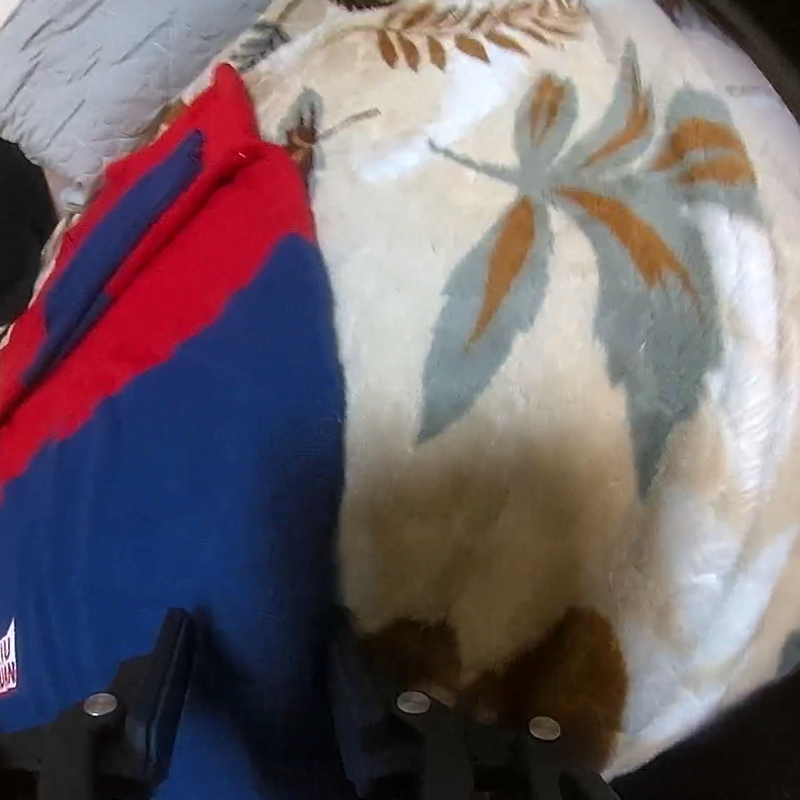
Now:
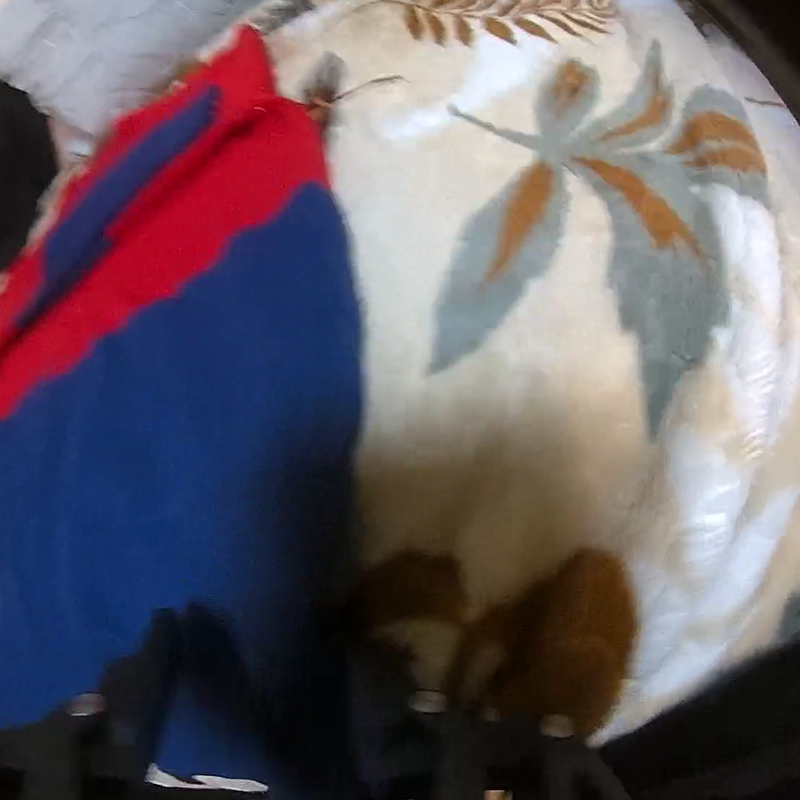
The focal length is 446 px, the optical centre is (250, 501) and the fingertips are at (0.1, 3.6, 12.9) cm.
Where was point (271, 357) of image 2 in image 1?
[264, 429]
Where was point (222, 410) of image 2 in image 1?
[222, 482]
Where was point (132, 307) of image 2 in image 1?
[131, 368]
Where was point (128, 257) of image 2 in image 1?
[125, 315]
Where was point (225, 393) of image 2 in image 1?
[224, 465]
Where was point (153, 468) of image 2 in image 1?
[162, 538]
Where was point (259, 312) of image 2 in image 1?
[251, 381]
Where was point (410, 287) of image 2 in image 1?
[397, 348]
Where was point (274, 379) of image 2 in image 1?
[268, 452]
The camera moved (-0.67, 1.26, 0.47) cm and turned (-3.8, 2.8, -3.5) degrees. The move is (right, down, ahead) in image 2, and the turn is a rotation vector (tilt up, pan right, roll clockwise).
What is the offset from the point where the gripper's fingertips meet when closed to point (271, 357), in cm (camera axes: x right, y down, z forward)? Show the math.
Same point in image 1: (264, 429)
Lens distortion: too large to triangulate
Depth by eye ≈ 13.6 cm
Right of the camera ≈ 0.7 cm
Down from the camera ≈ -4.6 cm
From the fingertips = (right, down, depth) − fingertips = (0.7, -4.6, 13.6) − (0.1, 3.6, 12.9) = (0.6, -8.2, 0.7) cm
Between the fingers? no
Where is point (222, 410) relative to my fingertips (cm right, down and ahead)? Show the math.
Same point in image 1: (222, 482)
Lens distortion: small
With the camera's turn undone = (222, 482) rotated by (3.8, -2.8, 3.5) degrees = (202, 450)
Parallax in y = 450 − 410 = 40 px
Pixels from centre = 450 − 501 = -51 px
Depth = (focal length × move down − pixels from centre × move ahead) / parallax = (446 × 1.26 − (-51) × 0.47) / 40 = (561.96 − (-23.97)) / 40 = 585.93 / 40 = 14.6 cm
Right of the camera = (x − centre x) × depth / focal length = (222 − 250) × 14.6 / 446 = -0.9 cm
Down from the camera = (y − centre y) × depth / focal length = (410 − 501) × 14.6 / 446 = -3.0 cm
From the fingertips = (right, down, depth) − fingertips = (-0.9, -3.0, 14.6) − (0.1, 3.6, 12.9) = (-1.0, -6.6, 1.7) cm
Between the fingers? no
